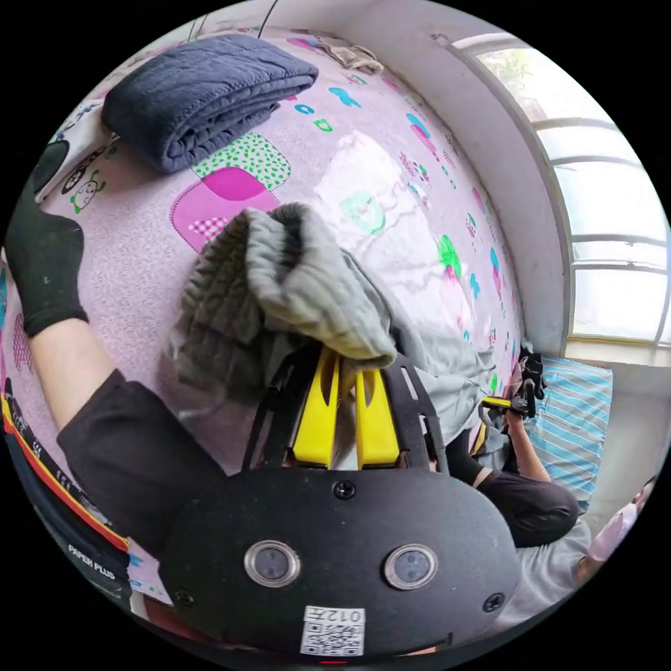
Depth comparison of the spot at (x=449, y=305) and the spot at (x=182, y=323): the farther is the spot at (x=449, y=305).
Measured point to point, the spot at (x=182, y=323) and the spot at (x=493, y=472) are 0.633 m apart.
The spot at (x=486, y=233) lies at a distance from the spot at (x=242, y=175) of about 0.849 m.
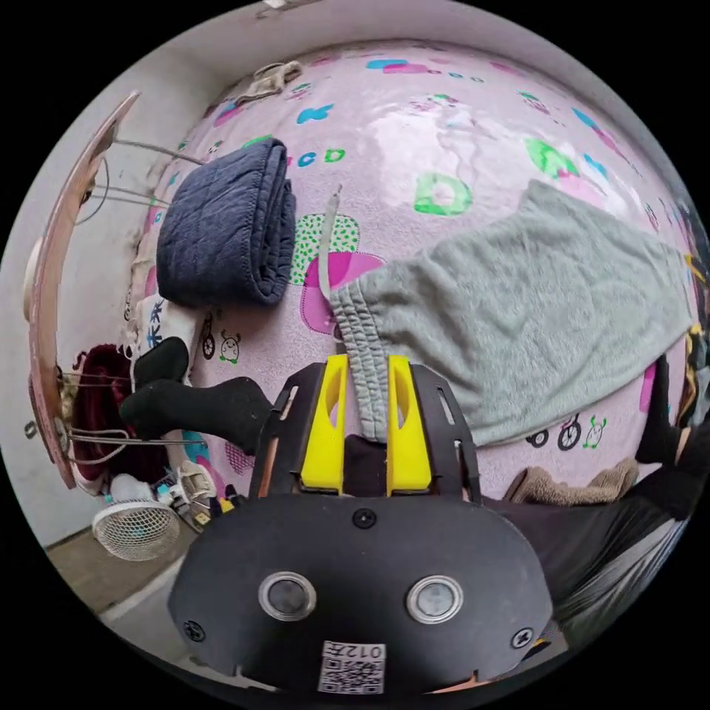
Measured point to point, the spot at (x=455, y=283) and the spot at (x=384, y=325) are 0.096 m apart.
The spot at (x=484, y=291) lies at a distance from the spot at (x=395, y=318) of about 0.112 m.
